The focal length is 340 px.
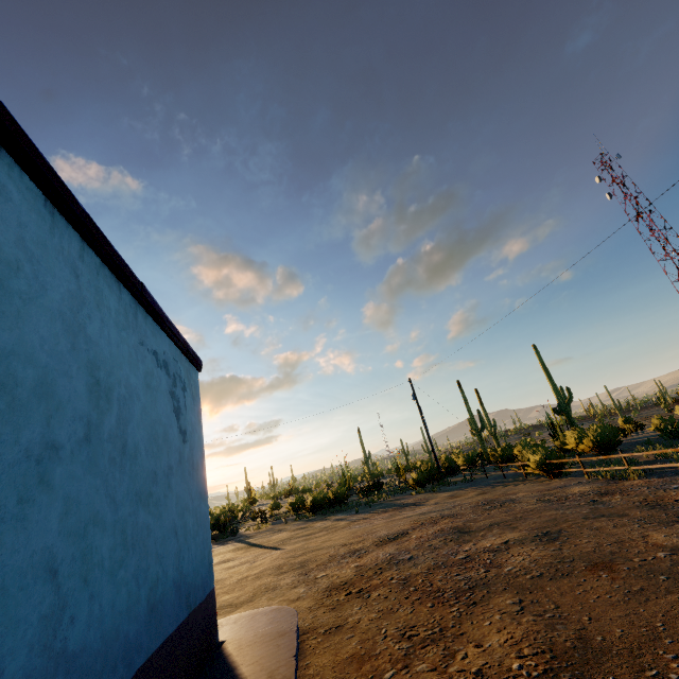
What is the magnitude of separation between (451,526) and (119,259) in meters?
10.3

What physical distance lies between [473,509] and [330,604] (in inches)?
309

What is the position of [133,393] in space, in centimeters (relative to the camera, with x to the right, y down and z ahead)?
(-247, 64, 407)

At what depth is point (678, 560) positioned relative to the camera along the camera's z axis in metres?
4.51

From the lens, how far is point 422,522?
11.9m

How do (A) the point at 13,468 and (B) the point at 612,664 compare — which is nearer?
(A) the point at 13,468

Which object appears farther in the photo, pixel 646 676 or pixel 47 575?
pixel 646 676

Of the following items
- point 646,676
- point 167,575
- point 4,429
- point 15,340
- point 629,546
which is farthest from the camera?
point 629,546

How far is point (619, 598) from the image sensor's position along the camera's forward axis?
391cm

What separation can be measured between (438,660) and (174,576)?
326 cm

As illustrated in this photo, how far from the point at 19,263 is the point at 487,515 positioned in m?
12.3

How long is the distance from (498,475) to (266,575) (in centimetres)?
1940

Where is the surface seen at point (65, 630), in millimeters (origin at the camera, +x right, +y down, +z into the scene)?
(-1912, 2031, 2367)

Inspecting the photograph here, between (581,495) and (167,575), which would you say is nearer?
(167,575)

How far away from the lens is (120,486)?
342 centimetres

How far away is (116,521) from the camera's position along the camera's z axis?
323 centimetres

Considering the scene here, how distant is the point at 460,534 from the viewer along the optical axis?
28.6ft

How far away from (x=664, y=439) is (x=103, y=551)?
96.7 feet

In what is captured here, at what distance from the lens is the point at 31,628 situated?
2100mm

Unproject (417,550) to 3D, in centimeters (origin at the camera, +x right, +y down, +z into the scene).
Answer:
(189, 509, 821)

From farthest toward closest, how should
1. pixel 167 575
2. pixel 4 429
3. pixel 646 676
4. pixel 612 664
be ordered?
pixel 167 575 > pixel 612 664 > pixel 646 676 > pixel 4 429

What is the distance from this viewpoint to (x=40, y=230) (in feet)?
9.43

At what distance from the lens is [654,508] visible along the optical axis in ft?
24.1
